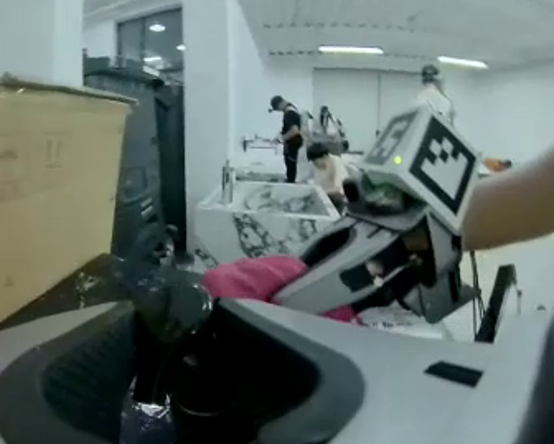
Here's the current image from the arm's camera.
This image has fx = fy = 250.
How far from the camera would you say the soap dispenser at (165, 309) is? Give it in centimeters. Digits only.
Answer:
9.5
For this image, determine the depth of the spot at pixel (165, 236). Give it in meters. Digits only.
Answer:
1.240
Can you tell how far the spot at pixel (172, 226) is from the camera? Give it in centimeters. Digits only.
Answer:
138.8
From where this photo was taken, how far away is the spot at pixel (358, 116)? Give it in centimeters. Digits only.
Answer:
561.7
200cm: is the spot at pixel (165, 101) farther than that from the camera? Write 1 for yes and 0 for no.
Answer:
0
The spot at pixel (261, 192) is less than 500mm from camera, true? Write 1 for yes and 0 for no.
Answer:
0
